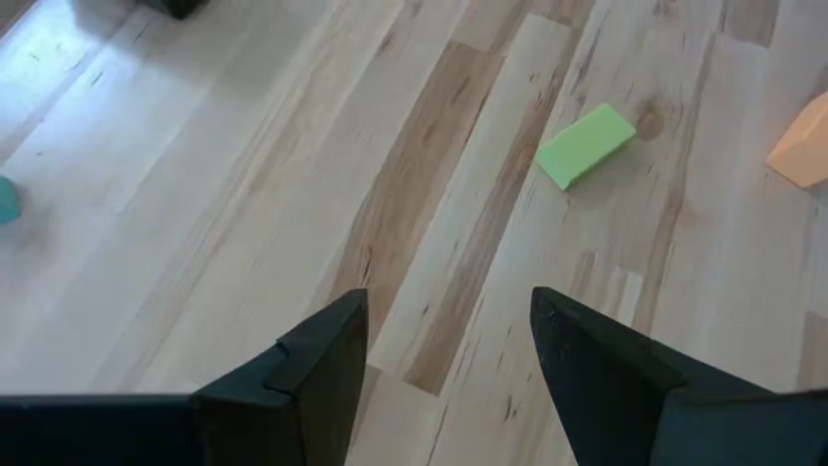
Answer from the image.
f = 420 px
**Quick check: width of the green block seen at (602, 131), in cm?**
3.0

